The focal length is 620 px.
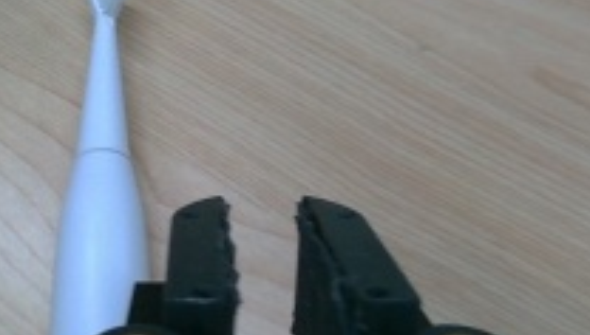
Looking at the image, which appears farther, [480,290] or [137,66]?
[137,66]

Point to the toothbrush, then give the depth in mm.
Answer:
(97, 217), 152 mm

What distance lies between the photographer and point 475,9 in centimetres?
22.8

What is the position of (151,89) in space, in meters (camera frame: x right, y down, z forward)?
(-0.047, -0.025, 0.200)

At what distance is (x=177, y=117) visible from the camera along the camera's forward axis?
194mm

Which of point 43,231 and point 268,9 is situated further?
point 268,9

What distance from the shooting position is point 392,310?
0.246ft

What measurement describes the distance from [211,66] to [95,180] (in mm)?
63

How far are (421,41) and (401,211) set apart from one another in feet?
0.220

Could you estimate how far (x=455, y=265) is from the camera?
174mm

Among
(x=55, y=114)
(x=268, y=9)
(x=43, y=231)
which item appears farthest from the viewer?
(x=268, y=9)

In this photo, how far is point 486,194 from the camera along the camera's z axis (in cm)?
18.8

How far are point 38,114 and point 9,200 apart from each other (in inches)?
1.25

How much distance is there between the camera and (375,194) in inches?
7.27

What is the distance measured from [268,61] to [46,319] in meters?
0.109

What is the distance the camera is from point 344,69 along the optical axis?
0.688 ft

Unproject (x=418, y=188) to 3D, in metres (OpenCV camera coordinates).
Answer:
(0.035, 0.007, 0.187)

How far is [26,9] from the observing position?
215 mm
